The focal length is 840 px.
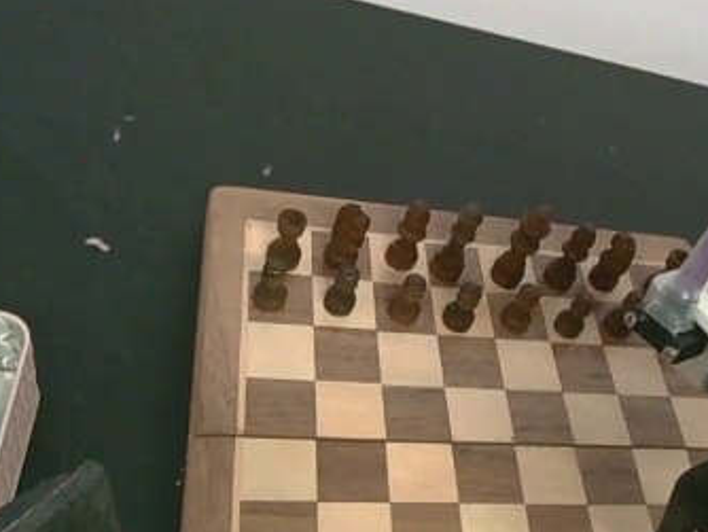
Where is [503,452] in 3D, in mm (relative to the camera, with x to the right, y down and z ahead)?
(68, 85, 375)

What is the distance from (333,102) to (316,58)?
0.045 meters

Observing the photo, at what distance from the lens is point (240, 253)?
16.32 inches

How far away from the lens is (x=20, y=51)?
509mm

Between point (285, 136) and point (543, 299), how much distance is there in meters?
0.187

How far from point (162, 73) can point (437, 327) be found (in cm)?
24.5

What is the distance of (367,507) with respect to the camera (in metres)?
0.347

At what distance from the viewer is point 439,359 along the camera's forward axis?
1.311 ft

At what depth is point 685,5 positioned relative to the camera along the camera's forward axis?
0.632 metres

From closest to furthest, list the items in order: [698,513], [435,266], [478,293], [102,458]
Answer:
1. [698,513]
2. [102,458]
3. [478,293]
4. [435,266]

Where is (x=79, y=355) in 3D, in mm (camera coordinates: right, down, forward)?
(-123, 40, 393)

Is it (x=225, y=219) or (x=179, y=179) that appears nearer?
(x=225, y=219)

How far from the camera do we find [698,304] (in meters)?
0.262

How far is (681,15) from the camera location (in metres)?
0.640

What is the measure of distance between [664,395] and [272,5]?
0.378m

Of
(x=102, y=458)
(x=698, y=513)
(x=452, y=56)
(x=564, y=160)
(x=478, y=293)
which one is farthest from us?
(x=452, y=56)

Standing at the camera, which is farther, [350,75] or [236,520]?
[350,75]

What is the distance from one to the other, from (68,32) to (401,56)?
21.8 centimetres

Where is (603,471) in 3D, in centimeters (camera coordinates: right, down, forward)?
(11.6, 9.6, 37.9)

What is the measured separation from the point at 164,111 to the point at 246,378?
202 mm

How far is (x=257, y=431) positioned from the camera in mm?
358

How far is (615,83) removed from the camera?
0.623m

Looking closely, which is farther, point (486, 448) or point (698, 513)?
point (486, 448)
